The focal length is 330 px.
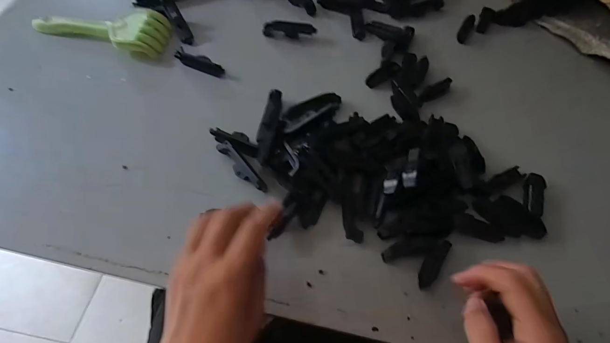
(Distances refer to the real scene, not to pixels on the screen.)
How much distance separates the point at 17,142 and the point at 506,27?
2.206 feet

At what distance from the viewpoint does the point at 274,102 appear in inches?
15.88

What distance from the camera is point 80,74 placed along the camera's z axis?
1.401 feet

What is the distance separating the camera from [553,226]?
0.336 m

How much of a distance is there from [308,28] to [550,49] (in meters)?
0.352

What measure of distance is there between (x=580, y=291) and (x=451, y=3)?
0.434m

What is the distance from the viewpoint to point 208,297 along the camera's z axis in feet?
0.710

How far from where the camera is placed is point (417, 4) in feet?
1.697

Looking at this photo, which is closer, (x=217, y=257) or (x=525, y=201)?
(x=217, y=257)

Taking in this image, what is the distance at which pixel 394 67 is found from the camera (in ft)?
1.456

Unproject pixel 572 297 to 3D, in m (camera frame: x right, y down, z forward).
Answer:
(0.251, 0.119, 0.312)

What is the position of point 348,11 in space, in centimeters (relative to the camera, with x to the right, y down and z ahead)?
(6.7, -24.4, 50.6)

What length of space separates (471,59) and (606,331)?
34.9 cm

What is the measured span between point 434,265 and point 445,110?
0.197m

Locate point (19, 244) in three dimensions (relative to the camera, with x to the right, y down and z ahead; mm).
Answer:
(-267, 68, 310)

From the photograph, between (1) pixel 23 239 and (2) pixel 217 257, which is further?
(1) pixel 23 239

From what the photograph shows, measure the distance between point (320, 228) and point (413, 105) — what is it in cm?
19.5

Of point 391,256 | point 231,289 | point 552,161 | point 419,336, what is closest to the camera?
point 231,289

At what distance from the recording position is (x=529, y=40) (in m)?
0.497

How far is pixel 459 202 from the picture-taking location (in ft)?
1.108

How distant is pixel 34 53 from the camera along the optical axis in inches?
17.24

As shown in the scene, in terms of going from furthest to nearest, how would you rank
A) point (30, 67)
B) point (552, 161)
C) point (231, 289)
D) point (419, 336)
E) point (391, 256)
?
point (30, 67) > point (552, 161) > point (391, 256) > point (419, 336) > point (231, 289)

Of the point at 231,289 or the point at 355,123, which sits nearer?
the point at 231,289
